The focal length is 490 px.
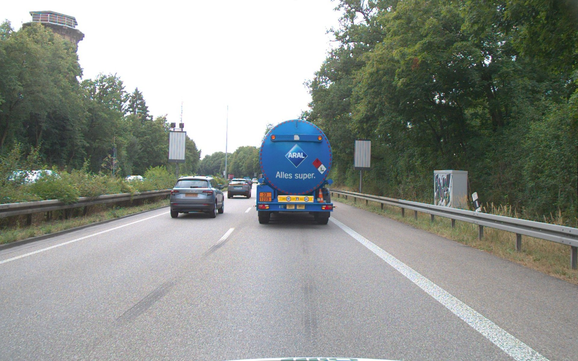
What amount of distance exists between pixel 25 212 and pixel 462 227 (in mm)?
12138

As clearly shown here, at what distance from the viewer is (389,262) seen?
8863 mm

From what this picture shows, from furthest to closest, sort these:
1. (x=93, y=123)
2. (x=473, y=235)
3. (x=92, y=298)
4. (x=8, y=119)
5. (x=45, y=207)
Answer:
1. (x=93, y=123)
2. (x=8, y=119)
3. (x=45, y=207)
4. (x=473, y=235)
5. (x=92, y=298)

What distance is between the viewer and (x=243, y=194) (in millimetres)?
37832

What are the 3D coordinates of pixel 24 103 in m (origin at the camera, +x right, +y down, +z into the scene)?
(-23.27, -6.11, 41.98)

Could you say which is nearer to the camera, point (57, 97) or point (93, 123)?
point (57, 97)

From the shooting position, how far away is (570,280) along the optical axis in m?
7.46

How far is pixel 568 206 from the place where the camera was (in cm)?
1431

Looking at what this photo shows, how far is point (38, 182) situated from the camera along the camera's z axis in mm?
14143

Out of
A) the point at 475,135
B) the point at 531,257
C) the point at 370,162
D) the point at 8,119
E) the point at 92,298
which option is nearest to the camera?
the point at 92,298

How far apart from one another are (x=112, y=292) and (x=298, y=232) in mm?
8126

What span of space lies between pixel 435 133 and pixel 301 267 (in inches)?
754

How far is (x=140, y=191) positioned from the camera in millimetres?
23249

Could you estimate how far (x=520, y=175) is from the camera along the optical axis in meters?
17.8

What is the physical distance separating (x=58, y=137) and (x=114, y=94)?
11.4m

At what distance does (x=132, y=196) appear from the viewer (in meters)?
21.9

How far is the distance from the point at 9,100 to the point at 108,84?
22080 mm

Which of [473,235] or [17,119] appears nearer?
[473,235]

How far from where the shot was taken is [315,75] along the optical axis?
144ft

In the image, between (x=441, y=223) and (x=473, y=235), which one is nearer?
(x=473, y=235)

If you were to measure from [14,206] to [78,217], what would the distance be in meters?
5.01

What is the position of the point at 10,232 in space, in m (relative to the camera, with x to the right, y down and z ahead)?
(-6.53, 1.20, 11.20)

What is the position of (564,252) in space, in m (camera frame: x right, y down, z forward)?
(5.28, 1.40, 9.46)
